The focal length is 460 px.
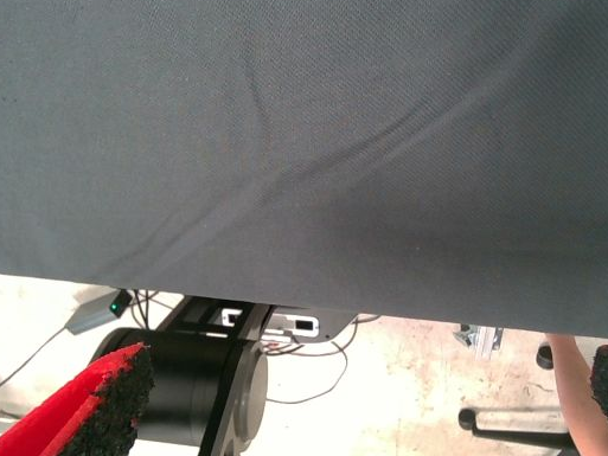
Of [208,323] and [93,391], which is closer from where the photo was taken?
[93,391]

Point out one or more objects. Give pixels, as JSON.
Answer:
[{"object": "person", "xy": [578, 402]}]

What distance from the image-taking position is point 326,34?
0.14 metres

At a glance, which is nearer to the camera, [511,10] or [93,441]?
[93,441]

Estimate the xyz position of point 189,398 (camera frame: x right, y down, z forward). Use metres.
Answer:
(-0.117, 0.174, 0.463)

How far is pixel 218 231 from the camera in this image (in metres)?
0.18

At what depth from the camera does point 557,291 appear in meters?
0.18

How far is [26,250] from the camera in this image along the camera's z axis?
0.20 meters

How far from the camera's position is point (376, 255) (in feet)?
0.59

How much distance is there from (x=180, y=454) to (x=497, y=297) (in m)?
0.39

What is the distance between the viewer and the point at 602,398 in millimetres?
89

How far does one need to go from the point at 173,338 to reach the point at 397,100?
44.6cm

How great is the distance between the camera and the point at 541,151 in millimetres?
148

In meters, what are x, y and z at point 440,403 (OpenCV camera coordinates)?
(0.461, 0.594, 1.486)

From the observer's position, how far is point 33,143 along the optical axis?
176 mm

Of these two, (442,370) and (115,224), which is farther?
(442,370)

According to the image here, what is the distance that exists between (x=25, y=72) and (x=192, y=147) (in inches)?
2.34

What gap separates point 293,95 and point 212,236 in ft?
0.22
